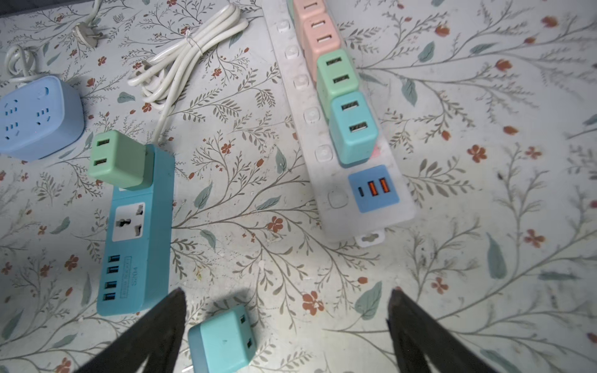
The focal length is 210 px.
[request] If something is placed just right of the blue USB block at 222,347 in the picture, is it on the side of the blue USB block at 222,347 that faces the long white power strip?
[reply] yes
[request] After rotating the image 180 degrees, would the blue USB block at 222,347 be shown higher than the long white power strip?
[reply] yes
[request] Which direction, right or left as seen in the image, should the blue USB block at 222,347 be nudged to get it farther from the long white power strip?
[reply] left
